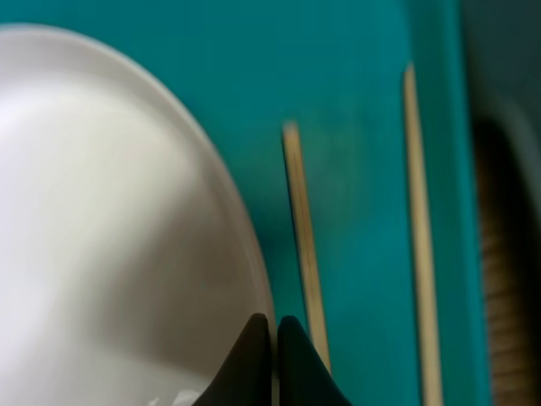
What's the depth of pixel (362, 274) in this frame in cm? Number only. 15.6
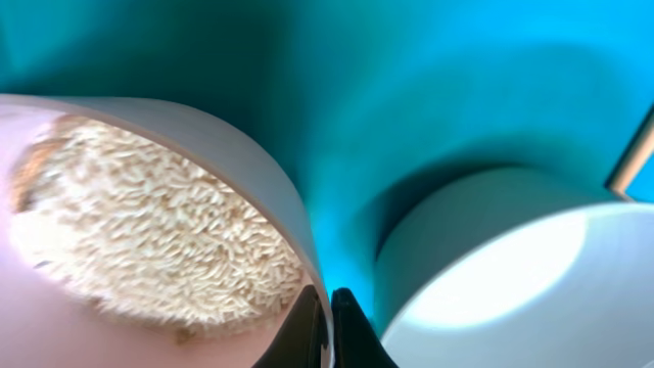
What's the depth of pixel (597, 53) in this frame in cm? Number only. 11.4
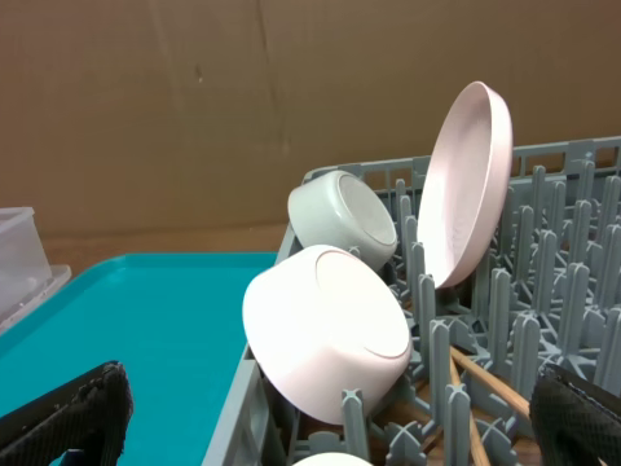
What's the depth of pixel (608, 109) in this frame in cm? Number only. 51.6
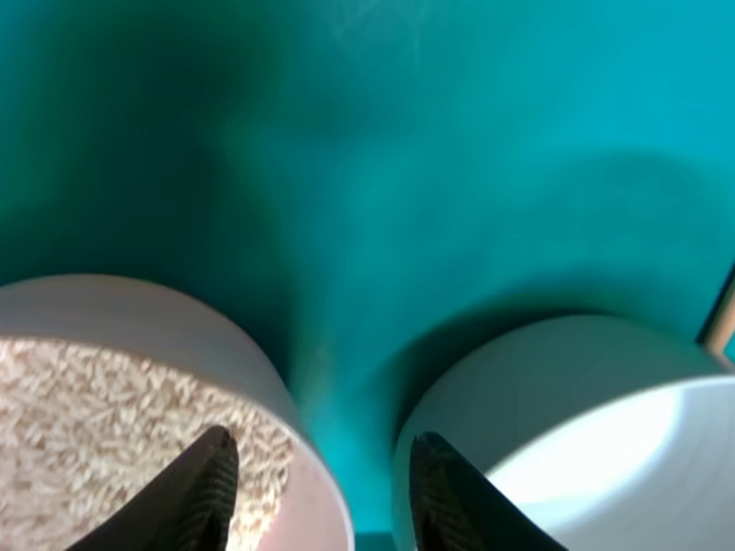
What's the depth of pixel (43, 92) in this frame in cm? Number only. 9.9
